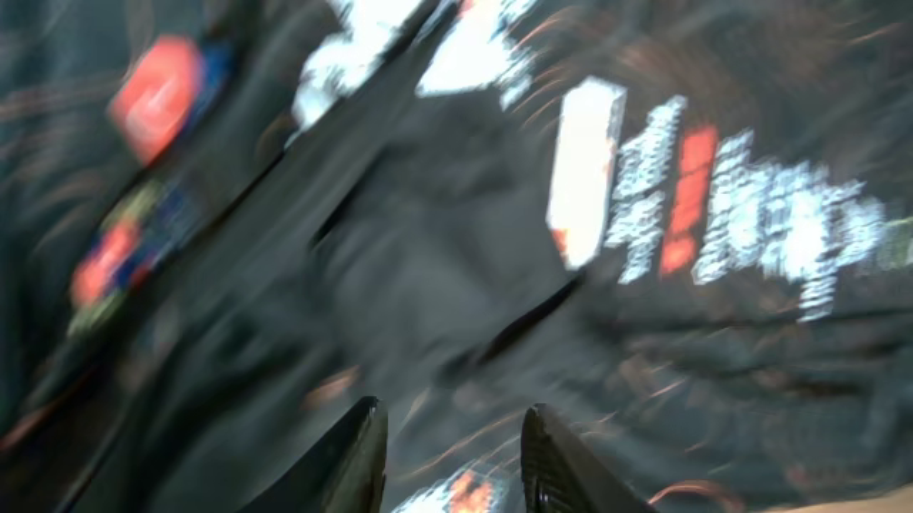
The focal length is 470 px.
Query: What is the separation between the fingertips and the blurred fabric seen at (471, 214)? No need to be exact. Reply in plain English.
Result: The gap between the jaw tips and the blurred fabric seen at (471, 214) is about 127 mm.
